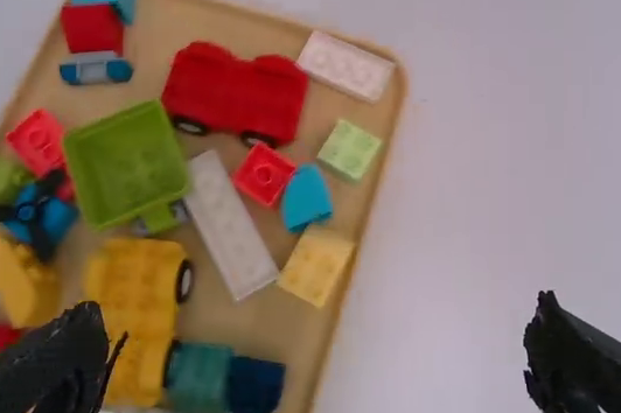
The overall length of the yellow block @ 314,270 works out to 4.6 cm.
A gripper closing on the yellow block @ 314,270 needs an opening of about 3.2 cm.
From the lens, the pale green block @ 350,148 is about 30.3 cm away.
The span of the red block @ 262,177 from edge to edge is 3.1 cm.
The width across the pale green block @ 350,148 works out to 3.2 cm.
